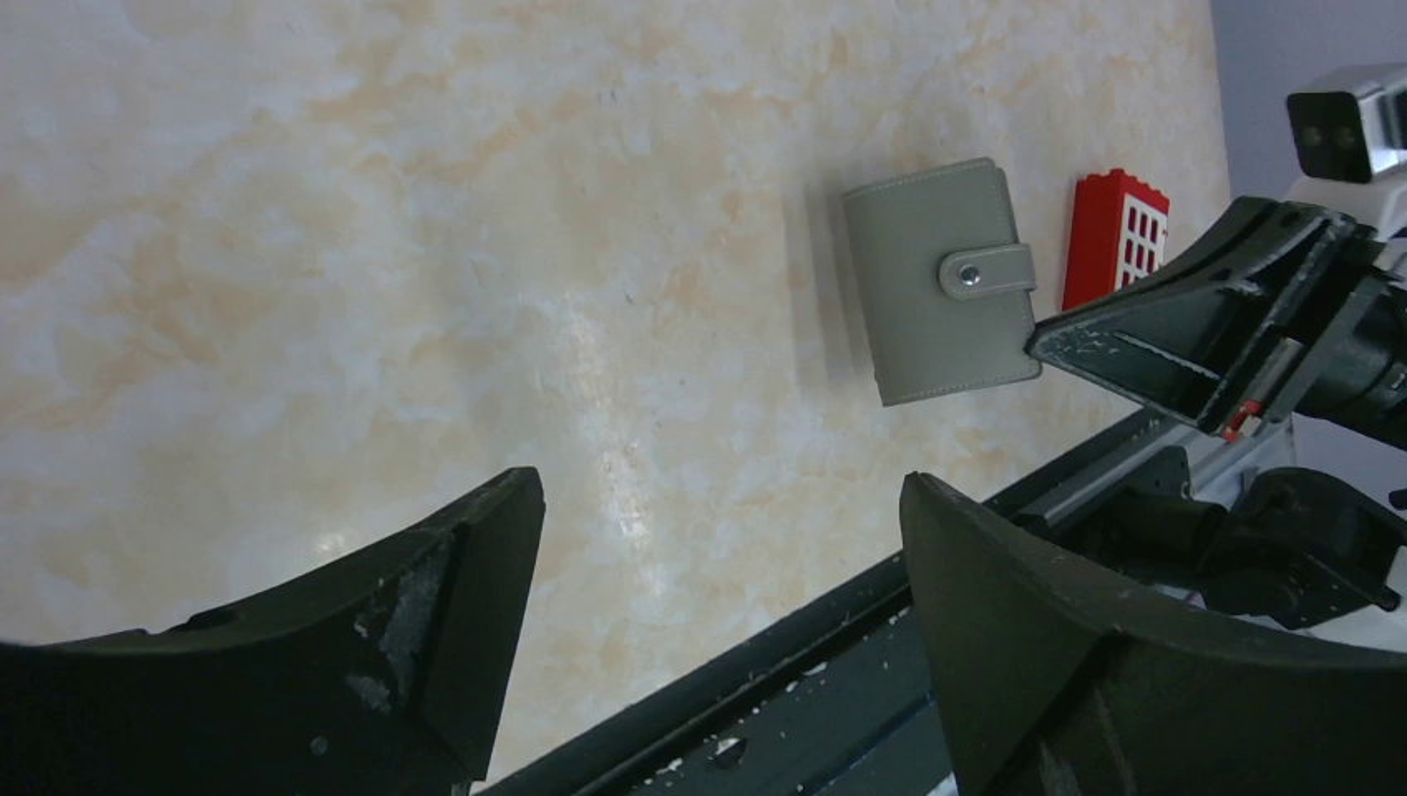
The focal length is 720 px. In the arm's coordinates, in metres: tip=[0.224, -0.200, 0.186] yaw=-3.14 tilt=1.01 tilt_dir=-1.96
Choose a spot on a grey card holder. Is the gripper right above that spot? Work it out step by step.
Grey card holder: at (928, 281)
Where the gripper would land: (503, 456)
Offset right in the image ≈ 0.180 m
Offset up in the image ≈ 0.081 m
Image right, in the arm's axes = (cos(yaw), sin(yaw)) = (cos(-3.14), sin(-3.14)) = (-1.000, -0.002)
Image up, in the arm's axes = (-sin(yaw), cos(yaw)) = (0.002, -1.000)
Move = offset right · image right + offset up · image up = 0.180 · (-1.000, -0.002) + 0.081 · (0.002, -1.000) = (-0.180, -0.081) m
Goal = tip + move = (0.224, -0.200) + (-0.180, -0.081) = (0.044, -0.281) m
Length of the move = √((-0.180)² + (-0.081)²) = 0.197 m
Lined up (within 0.02 m)? 0.197 ≥ 0.02, so no
